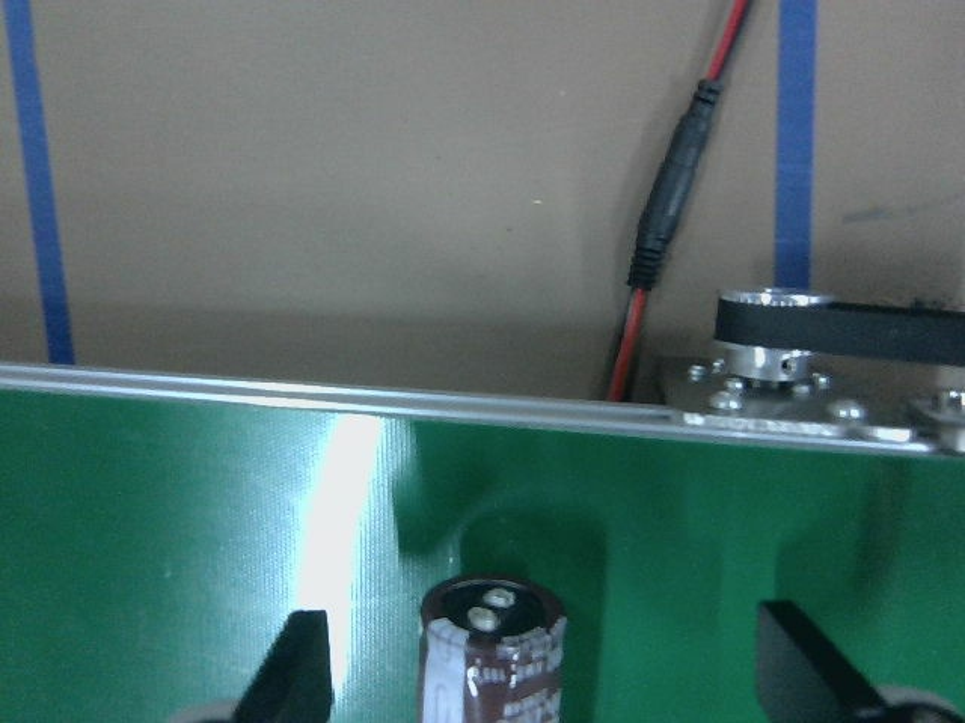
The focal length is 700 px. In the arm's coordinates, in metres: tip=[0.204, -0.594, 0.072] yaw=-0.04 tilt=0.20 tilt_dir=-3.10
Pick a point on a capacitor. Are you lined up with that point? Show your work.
Capacitor: at (493, 631)
Spot straight below the gripper: (538, 618)
Offset right in the picture ≈ -0.008 m
Offset up in the picture ≈ 0.004 m
Picture right, in the arm's axes = (cos(yaw), sin(yaw)) = (cos(-0.04), sin(-0.04)) = (0.999, -0.040)
Picture up, in the arm's axes = (-sin(yaw), cos(yaw)) = (0.040, 0.999)
Move = offset right · picture right + offset up · picture up = -0.008 · (0.999, -0.040) + 0.004 · (0.040, 0.999) = (-0.008, 0.004) m
New position = tip + move = (0.204, -0.594) + (-0.008, 0.004) = (0.196, -0.590) m
Distance to move = √((-0.008)² + 0.004²) = 0.009 m
Lined up (within 0.02 m)? 0.009 < 0.02, so yes
